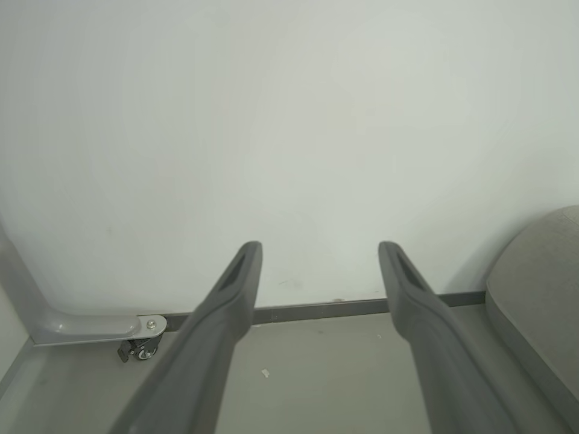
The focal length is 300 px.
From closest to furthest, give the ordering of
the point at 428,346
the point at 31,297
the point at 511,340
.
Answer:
1. the point at 428,346
2. the point at 31,297
3. the point at 511,340

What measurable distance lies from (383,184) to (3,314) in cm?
58.9

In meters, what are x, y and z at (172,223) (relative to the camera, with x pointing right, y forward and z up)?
(-0.179, 0.484, -0.011)

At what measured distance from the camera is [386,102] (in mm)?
405

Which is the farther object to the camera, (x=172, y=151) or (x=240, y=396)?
(x=240, y=396)

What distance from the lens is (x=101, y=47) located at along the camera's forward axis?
34.8 cm

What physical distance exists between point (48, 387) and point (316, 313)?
476 mm

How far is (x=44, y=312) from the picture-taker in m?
0.499

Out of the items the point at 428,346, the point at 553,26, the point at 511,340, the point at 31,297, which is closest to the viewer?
the point at 428,346

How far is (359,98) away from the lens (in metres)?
0.400

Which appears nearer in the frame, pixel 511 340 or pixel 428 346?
pixel 428 346

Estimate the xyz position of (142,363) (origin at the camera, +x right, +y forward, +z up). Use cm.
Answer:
(-26.0, 55.8, -26.0)

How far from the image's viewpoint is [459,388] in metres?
0.054

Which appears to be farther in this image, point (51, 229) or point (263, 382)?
point (263, 382)

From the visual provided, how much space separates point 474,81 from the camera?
39.5 centimetres

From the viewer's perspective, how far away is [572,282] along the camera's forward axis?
413 millimetres

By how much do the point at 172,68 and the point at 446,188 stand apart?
0.456m

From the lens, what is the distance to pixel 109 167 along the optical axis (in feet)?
1.395

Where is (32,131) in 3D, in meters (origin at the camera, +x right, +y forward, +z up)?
(-0.317, 0.390, 0.106)

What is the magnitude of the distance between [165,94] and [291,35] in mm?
172

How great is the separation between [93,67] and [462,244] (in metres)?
0.671

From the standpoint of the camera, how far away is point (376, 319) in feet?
2.154

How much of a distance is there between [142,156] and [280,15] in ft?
0.834
